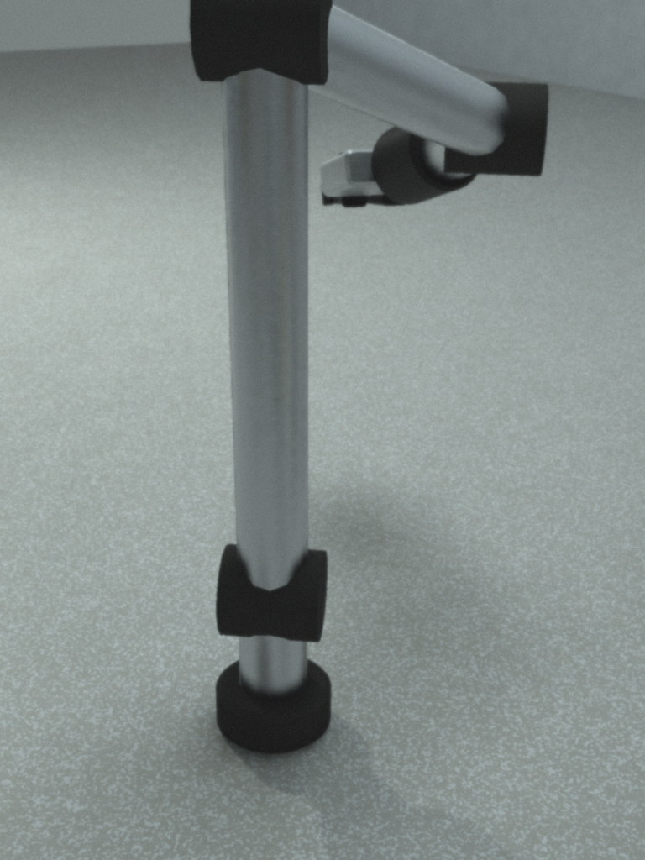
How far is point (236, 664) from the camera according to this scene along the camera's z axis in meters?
0.90

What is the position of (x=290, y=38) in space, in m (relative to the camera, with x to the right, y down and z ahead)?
(-0.017, -0.208, 0.640)

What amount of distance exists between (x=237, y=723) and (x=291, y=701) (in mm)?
42

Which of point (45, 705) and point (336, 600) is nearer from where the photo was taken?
point (45, 705)

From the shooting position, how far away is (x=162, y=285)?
6.219 ft

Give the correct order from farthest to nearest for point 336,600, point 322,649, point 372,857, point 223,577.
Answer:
point 336,600
point 322,649
point 223,577
point 372,857

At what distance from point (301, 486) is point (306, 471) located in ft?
0.04

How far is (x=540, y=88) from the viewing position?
0.84 metres

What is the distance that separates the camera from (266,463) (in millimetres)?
774

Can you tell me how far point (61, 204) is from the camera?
7.829 ft

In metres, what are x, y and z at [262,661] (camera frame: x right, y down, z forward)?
(-0.042, 0.163, 0.847)

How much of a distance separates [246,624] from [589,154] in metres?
2.37

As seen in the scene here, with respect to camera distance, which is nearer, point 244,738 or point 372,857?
point 372,857

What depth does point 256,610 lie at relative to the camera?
0.82m

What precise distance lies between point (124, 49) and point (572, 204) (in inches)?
115.17

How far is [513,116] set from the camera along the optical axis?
83.6 cm

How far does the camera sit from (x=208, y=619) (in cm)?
102.1

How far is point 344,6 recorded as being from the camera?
16.549 feet

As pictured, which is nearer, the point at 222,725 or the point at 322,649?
the point at 222,725

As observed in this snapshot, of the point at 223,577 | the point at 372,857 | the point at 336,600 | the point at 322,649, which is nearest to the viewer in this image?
the point at 372,857

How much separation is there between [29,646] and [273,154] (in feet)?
1.62

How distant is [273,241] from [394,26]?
4.36 meters

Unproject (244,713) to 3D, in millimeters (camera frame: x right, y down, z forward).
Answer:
(-55, 200, 850)
